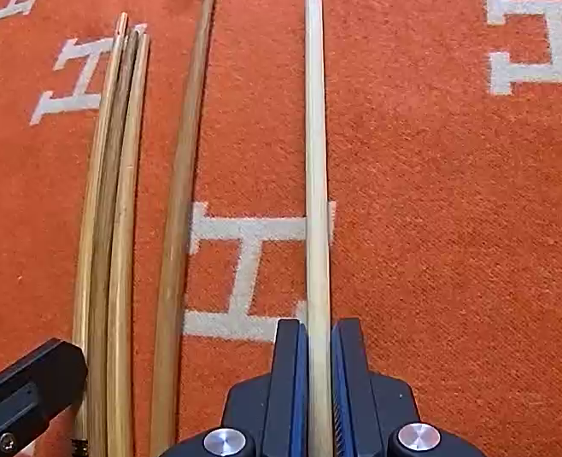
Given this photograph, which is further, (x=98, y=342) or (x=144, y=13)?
(x=144, y=13)

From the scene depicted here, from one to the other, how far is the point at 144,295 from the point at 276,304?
0.042 meters

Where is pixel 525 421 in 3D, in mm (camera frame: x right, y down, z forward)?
(57, 46, 109)

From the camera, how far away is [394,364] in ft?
0.408

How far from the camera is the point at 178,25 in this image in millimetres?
189

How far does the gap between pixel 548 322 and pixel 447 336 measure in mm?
26

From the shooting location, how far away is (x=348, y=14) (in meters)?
0.166

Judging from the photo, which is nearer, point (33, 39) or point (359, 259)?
point (359, 259)

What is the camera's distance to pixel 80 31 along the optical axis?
0.210 metres

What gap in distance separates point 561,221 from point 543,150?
2.1cm

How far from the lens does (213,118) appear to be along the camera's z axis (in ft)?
0.550

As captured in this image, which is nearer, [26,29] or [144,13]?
[144,13]

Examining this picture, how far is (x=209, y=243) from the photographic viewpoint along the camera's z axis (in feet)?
0.499

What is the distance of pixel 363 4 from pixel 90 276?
12.6 cm

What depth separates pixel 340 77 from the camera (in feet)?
0.518

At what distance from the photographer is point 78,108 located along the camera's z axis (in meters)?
0.191

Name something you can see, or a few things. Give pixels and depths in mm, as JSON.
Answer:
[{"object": "orange blanket", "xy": [460, 156], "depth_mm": 137}, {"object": "pale chopstick", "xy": [313, 170], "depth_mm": 144}]

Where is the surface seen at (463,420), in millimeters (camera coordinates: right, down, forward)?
(43, 46, 114)
